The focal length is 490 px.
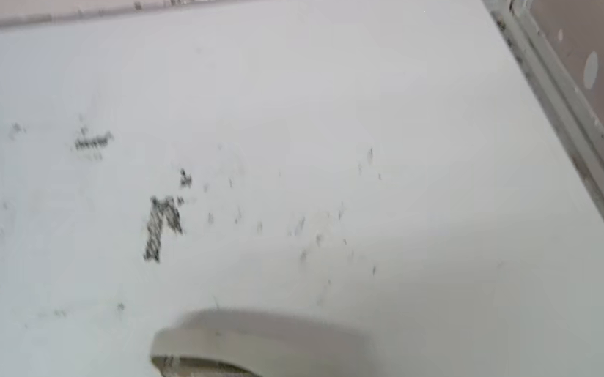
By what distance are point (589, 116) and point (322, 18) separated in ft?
0.816

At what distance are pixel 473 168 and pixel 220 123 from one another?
0.613ft

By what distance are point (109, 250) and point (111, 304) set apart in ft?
0.118

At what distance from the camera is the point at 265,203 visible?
0.332 meters

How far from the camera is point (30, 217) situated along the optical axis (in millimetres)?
337

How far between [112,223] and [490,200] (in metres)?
0.249

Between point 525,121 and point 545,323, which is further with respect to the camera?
point 525,121

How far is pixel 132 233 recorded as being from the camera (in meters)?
0.325

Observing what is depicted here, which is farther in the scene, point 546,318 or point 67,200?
point 67,200

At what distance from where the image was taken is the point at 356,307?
0.933 ft

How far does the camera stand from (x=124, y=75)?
41.3 centimetres

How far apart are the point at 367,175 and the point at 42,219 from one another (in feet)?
0.714

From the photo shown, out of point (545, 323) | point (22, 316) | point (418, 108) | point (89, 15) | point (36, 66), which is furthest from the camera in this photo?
point (89, 15)

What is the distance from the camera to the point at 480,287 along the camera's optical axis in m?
0.286

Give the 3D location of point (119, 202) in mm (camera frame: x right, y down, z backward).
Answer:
(-121, 10, -339)

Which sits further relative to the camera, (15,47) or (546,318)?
(15,47)

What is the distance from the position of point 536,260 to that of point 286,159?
0.176 metres

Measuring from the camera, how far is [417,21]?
1.418ft

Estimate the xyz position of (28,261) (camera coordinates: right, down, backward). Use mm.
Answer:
(-170, 44, -317)

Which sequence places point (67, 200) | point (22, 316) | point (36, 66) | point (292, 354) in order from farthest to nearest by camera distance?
point (36, 66), point (67, 200), point (22, 316), point (292, 354)

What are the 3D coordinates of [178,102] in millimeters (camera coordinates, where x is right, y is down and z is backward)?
(-94, -61, -392)

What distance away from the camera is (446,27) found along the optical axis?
42.5 cm

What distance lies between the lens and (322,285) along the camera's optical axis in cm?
29.3
